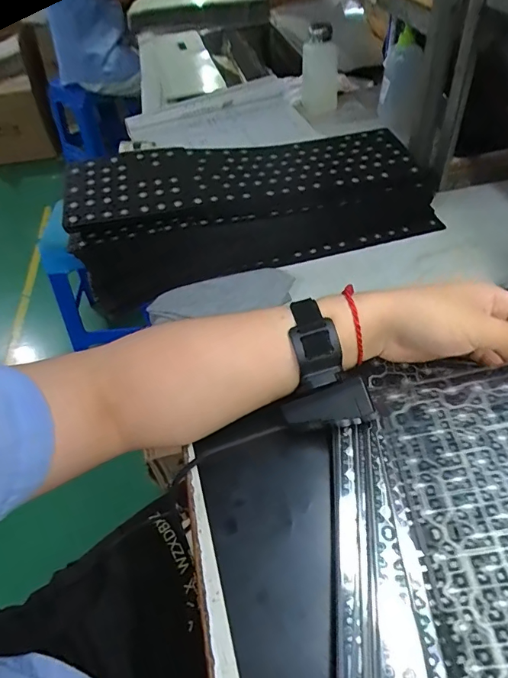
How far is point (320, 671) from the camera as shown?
0.858ft

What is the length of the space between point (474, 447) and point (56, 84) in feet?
6.266

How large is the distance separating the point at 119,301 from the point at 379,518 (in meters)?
0.366

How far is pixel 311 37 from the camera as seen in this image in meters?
0.797

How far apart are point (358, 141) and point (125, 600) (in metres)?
0.650

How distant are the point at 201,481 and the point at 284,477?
70 millimetres

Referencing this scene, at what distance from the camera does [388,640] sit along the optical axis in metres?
0.261

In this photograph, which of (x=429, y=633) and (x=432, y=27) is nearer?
(x=429, y=633)

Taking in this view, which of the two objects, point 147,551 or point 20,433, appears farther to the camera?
point 147,551

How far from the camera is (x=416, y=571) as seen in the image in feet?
0.924

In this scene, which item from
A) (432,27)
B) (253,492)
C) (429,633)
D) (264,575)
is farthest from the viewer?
(432,27)

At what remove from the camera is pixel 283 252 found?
1.772 ft

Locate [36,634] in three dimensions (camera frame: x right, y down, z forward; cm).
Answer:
(-22.5, 30.6, 45.8)

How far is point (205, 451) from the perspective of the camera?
360 millimetres

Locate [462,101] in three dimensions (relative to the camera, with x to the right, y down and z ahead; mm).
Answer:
(254, -289, 536)

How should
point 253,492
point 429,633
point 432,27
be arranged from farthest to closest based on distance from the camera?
1. point 432,27
2. point 253,492
3. point 429,633

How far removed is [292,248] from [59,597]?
18.84 inches

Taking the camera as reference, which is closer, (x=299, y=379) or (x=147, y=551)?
(x=299, y=379)

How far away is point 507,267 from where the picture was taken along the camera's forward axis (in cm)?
52.3

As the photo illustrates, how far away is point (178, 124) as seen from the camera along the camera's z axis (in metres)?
0.810

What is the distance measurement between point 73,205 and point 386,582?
19.38 inches

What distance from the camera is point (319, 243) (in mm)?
549

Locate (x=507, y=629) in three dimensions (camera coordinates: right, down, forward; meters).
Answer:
(0.143, 0.163, 0.248)
